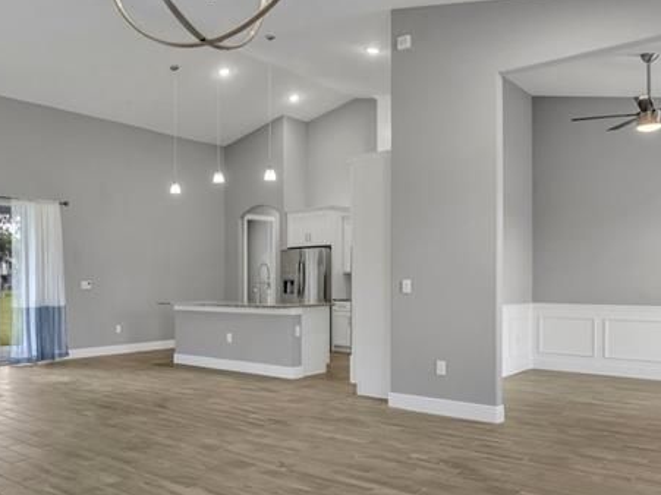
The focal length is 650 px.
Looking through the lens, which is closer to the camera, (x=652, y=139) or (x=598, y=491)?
(x=598, y=491)

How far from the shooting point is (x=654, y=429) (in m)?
5.16

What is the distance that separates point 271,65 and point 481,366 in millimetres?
4910

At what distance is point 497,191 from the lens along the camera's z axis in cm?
528

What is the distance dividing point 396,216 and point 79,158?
5.11 metres

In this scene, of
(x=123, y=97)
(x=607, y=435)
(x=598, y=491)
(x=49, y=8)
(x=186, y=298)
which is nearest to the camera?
(x=598, y=491)

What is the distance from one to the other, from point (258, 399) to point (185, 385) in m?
1.06

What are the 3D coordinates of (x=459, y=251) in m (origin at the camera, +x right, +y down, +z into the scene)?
(0.99, 0.05, 5.44)

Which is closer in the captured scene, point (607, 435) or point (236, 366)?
point (607, 435)

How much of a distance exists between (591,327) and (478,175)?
359cm

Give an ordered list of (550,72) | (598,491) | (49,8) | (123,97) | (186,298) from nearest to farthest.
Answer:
(598,491)
(49,8)
(550,72)
(123,97)
(186,298)

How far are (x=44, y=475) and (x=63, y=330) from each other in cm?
524

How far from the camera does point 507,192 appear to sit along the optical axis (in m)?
7.81

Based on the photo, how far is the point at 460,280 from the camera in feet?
17.8

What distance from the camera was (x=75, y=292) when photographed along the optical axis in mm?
8616

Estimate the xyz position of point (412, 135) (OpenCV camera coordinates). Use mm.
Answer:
(641, -925, 5681)

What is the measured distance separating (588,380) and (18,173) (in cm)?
724

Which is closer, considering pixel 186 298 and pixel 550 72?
pixel 550 72

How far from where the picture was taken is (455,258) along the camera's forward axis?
5.46 meters

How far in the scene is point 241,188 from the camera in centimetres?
1070

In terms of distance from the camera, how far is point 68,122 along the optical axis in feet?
28.3

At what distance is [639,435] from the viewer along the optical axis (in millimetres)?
4959

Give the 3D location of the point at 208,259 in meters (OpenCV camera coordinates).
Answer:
(-2.07, 0.22, 10.62)
